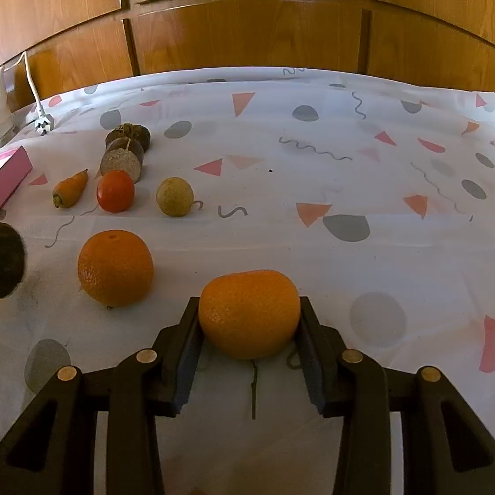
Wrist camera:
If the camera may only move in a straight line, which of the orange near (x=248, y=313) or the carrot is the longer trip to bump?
the carrot
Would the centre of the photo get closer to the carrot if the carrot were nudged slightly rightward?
yes
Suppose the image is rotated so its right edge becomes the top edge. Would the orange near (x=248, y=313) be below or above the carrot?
above
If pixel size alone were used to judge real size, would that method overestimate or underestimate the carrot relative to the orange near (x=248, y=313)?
underestimate
